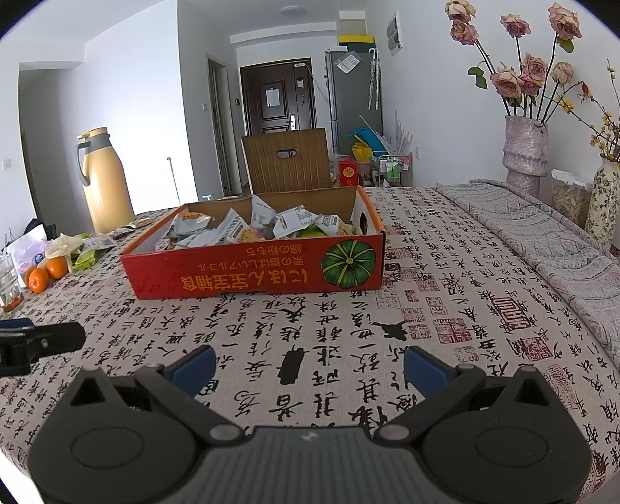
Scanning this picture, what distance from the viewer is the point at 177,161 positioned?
8.375 ft

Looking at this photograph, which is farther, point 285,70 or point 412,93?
point 285,70

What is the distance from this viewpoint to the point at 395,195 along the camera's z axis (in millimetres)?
685

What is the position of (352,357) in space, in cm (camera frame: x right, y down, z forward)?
(3.5, 6.6, 24.1)

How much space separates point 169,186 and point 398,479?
10.531 ft

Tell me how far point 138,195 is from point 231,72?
2511 mm

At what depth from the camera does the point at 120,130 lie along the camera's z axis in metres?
2.314

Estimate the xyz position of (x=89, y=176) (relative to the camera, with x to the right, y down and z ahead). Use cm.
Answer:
(-61.3, -28.8, 58.5)

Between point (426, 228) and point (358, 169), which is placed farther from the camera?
point (358, 169)

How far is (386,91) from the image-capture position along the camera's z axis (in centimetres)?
235.3

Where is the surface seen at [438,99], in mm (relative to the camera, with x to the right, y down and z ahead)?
(705, -996, 1252)

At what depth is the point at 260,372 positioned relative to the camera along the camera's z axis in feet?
0.766

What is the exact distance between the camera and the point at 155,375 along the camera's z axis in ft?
0.249

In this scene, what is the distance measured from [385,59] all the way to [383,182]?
1.371m

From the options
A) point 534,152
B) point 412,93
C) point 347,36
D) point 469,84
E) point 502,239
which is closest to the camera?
point 502,239

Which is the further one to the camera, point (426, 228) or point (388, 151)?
point (388, 151)

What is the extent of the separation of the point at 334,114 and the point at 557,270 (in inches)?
118.92

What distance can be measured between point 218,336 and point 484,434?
266mm

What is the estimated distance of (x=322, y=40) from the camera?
11.328ft

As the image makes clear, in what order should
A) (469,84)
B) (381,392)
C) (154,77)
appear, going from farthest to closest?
(154,77) → (469,84) → (381,392)

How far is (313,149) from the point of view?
1250 mm

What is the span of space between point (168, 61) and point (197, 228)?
293.7 centimetres

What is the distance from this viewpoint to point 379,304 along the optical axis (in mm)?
303
